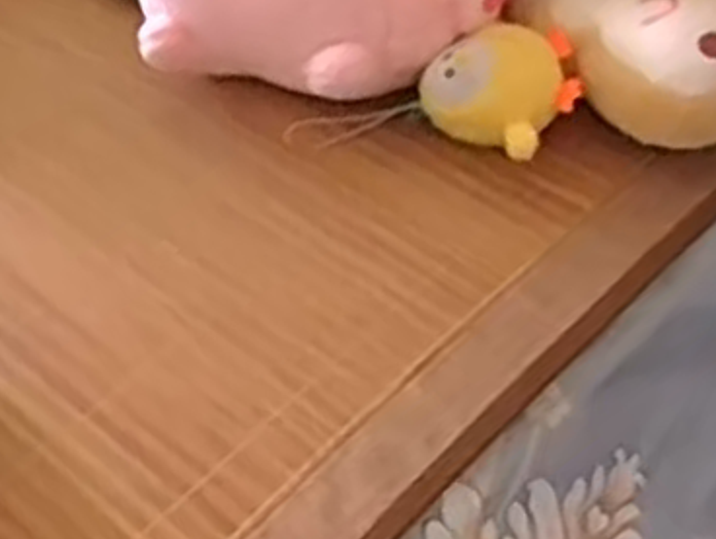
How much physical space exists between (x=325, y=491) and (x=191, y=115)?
0.914 ft

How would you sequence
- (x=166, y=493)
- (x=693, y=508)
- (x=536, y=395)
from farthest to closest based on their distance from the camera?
1. (x=693, y=508)
2. (x=536, y=395)
3. (x=166, y=493)

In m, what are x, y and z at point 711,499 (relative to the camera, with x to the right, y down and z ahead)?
(0.205, 0.133, 0.771)

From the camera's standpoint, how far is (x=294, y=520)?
61.9 centimetres

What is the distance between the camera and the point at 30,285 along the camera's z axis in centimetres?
71.2

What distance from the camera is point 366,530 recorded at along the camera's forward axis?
2.038ft

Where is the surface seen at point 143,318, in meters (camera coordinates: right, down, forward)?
(-0.116, 0.026, 0.699)

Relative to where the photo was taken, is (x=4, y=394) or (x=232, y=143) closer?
(x=4, y=394)

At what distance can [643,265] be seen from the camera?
731mm

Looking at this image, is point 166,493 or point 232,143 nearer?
point 166,493

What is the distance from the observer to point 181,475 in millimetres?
626

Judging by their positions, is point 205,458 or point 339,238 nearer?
point 205,458

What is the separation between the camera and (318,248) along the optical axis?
73.5 centimetres

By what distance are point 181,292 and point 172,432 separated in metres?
0.10

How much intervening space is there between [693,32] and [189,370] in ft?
1.13

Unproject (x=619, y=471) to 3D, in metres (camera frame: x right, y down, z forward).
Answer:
(0.142, 0.110, 0.719)

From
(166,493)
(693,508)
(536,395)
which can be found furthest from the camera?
(693,508)

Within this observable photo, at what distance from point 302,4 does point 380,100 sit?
0.08 meters

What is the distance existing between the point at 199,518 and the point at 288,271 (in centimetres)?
16.4

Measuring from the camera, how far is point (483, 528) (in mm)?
646

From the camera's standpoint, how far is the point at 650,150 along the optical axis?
2.503 ft

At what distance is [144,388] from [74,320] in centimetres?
6.3

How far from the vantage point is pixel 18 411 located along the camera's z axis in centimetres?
65.3
